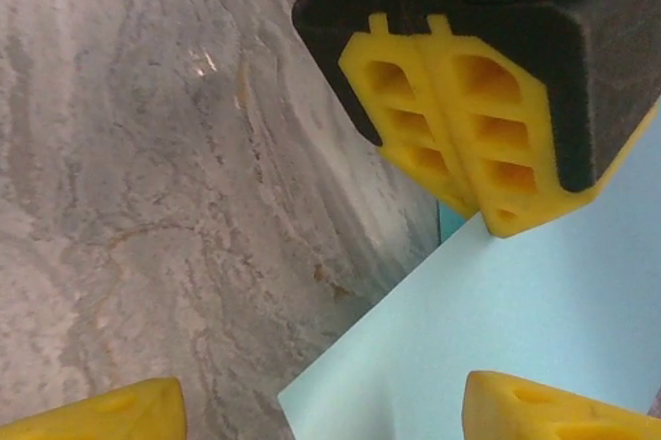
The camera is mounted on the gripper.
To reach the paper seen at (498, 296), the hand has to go right.
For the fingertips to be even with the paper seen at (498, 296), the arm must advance 3.8 centimetres.
